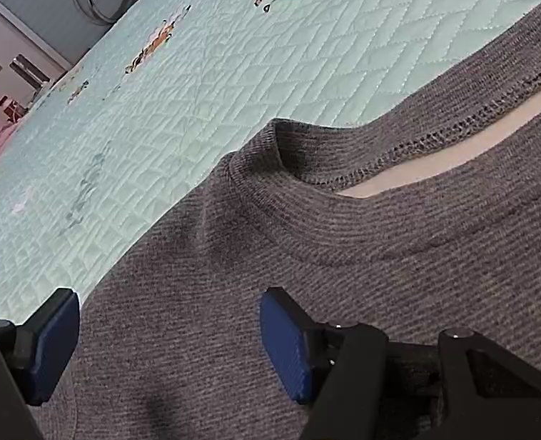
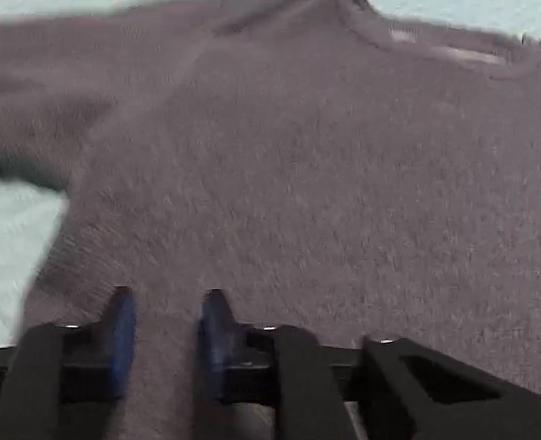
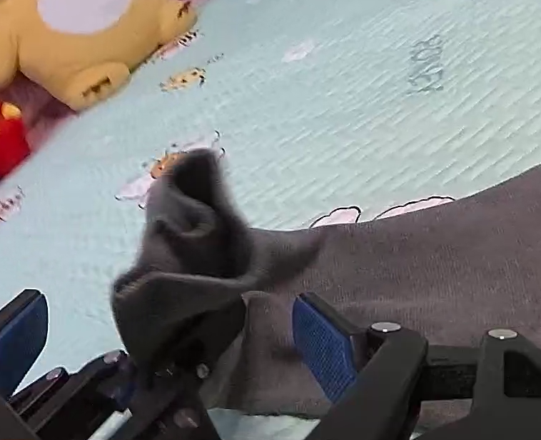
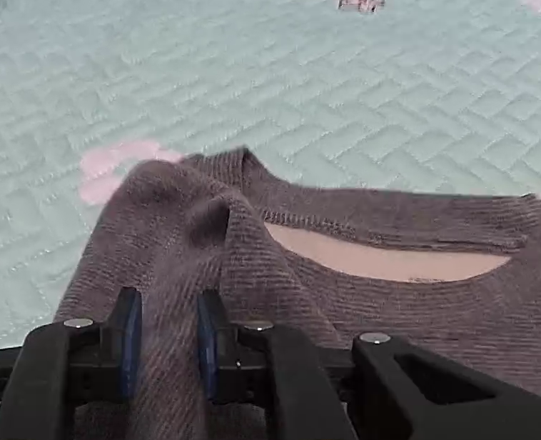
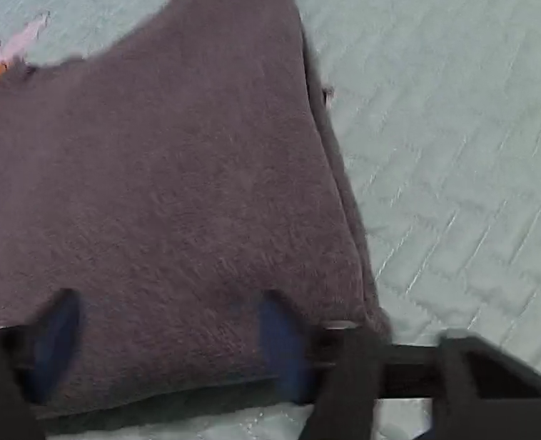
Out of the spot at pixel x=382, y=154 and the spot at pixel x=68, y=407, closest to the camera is the spot at pixel x=68, y=407.
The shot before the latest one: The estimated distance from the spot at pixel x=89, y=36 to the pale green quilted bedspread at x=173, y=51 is 2.7 inches.
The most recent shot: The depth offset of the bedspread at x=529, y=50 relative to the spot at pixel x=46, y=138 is -1.7 inches.
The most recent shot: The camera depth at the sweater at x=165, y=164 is 8.5 inches.
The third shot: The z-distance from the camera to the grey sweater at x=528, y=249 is 9.3 inches.
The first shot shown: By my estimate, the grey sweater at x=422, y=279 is 4.9 inches from the camera.
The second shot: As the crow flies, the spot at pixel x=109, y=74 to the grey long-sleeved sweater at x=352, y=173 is 4.9 inches.
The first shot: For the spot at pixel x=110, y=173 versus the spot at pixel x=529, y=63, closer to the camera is the spot at pixel x=529, y=63.
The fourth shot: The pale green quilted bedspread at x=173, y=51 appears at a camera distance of 12.2 inches.
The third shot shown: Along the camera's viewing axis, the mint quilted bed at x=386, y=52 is 18.5 inches out.
